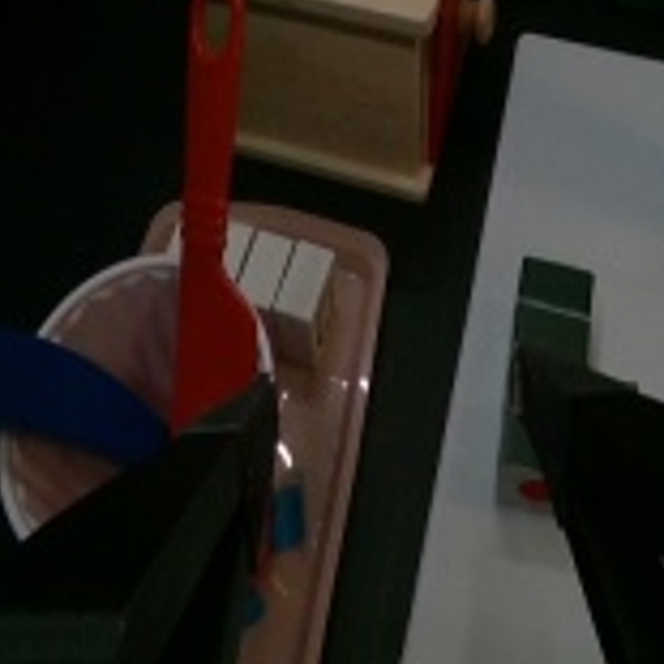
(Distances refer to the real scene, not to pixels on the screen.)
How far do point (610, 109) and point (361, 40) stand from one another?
0.188 meters

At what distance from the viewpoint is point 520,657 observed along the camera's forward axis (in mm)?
303

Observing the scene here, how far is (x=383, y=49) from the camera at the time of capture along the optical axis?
13.97 inches

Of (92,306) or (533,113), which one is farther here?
(533,113)

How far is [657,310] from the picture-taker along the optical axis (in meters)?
0.368

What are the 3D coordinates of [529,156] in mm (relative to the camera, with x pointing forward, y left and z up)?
(422, -128, 85)

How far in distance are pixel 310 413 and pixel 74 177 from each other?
8.32 inches

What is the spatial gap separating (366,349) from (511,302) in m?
0.087

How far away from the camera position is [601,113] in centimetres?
43.1

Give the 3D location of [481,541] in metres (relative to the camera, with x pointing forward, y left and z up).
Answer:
(0.326, -0.073, -0.077)

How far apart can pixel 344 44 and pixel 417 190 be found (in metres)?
0.086

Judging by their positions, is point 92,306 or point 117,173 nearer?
point 92,306

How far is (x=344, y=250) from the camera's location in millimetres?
396

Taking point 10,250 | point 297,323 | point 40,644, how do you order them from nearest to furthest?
point 40,644 → point 297,323 → point 10,250

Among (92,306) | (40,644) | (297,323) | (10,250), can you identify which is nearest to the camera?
(40,644)

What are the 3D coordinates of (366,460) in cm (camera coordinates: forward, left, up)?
(35.1, -1.8, -5.0)

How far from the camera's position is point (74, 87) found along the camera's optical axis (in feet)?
1.598

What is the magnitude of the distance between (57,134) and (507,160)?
0.304 m

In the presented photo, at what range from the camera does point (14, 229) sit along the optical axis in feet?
1.437

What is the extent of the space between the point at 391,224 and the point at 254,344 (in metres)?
0.177

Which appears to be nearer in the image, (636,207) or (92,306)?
(92,306)

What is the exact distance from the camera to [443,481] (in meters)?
0.340

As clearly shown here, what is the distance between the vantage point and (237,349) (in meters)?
0.261
